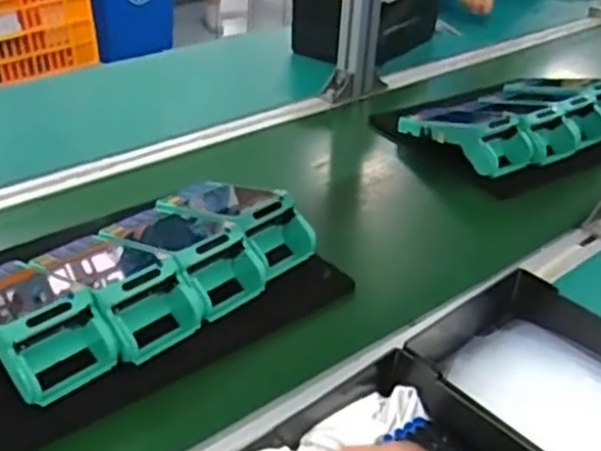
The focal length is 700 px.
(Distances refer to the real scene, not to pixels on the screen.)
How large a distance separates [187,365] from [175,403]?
3.6cm

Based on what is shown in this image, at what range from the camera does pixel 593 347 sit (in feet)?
1.99

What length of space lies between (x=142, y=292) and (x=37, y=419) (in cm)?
12.7

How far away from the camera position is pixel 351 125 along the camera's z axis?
1.14 meters

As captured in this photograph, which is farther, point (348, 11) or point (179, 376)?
point (348, 11)

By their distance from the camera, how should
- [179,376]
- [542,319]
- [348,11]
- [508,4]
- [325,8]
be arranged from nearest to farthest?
[179,376] < [542,319] < [348,11] < [325,8] < [508,4]

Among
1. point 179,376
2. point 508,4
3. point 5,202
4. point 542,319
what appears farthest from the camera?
point 508,4

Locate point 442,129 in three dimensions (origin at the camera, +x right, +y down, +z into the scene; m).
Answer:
(0.186, -0.125, 0.921)

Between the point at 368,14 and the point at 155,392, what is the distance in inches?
28.18

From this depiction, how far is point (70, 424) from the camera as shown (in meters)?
0.52

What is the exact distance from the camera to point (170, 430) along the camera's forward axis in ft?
1.75

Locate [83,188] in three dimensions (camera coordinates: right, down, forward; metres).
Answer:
(-0.268, -0.045, 0.858)

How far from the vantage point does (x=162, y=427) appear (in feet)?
1.75

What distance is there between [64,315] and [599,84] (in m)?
0.83

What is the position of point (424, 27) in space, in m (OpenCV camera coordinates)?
(0.237, -0.380, 1.350)

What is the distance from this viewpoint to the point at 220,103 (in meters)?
1.53

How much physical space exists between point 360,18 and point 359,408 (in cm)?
71.1

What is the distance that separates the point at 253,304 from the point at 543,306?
25.9 cm

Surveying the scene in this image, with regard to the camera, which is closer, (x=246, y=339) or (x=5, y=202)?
(x=246, y=339)

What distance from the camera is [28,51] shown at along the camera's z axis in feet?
5.71

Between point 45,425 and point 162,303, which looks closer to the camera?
point 45,425

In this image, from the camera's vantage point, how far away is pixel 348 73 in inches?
43.02

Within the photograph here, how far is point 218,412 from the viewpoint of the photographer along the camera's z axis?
0.55 metres
